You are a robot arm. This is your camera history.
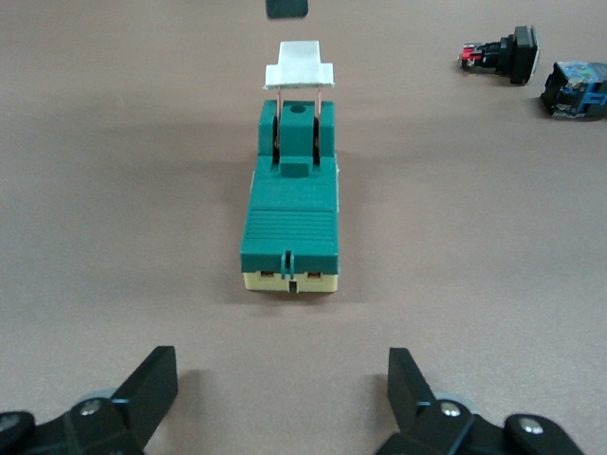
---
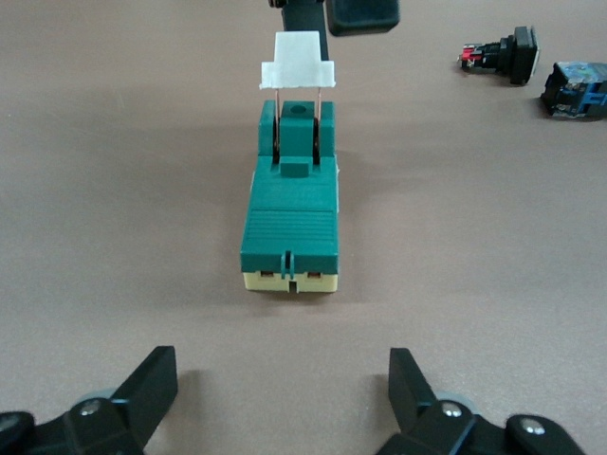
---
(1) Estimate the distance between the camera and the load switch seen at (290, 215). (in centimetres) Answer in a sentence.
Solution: It's roughly 17.3 cm from the lens.
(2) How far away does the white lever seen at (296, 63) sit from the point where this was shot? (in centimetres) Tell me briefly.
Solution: Close to 20.2 cm.
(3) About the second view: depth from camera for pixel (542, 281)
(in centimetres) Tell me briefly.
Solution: Roughly 18.1 cm.
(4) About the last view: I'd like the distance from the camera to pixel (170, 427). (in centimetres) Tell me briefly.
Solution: Around 13.7 cm.
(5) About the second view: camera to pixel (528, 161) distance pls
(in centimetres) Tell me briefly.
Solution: 25.0 cm.
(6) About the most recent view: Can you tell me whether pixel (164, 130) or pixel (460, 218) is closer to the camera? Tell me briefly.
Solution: Pixel (460, 218).
